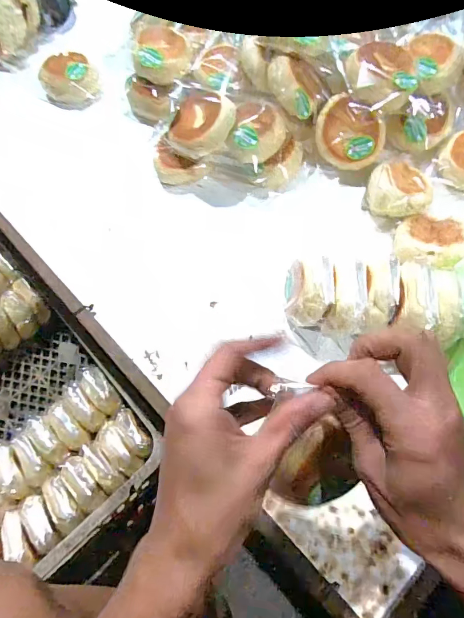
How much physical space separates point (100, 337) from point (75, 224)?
22.0 centimetres

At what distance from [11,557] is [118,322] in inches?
14.38

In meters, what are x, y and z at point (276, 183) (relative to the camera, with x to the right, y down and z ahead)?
(0.064, -0.180, 0.550)

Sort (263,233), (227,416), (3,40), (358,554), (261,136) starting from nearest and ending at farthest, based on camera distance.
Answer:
(227,416), (358,554), (261,136), (263,233), (3,40)

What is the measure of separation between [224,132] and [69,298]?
0.296 meters

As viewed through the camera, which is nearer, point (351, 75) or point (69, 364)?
point (351, 75)

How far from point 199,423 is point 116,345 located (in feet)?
1.006

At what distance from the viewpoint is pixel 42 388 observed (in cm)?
73.0

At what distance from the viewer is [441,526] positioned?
0.683ft

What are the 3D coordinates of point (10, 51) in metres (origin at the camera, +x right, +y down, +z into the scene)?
(-0.386, -0.449, 0.667)

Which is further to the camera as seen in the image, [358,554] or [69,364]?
[69,364]

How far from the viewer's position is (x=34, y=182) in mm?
620

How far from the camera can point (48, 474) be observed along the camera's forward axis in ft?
1.948

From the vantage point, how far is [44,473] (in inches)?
23.39

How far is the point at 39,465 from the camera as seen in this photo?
59.6 centimetres

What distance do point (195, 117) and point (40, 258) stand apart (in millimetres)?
286

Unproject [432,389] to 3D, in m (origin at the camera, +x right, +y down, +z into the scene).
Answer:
(0.111, 0.044, 0.211)

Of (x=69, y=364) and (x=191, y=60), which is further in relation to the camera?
(x=69, y=364)

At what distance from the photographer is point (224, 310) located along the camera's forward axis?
526 millimetres

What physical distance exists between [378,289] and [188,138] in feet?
1.045

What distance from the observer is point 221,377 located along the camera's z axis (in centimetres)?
21.6

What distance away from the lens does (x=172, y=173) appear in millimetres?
554

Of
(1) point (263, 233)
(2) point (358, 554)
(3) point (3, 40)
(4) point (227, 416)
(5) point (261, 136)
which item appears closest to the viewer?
(4) point (227, 416)
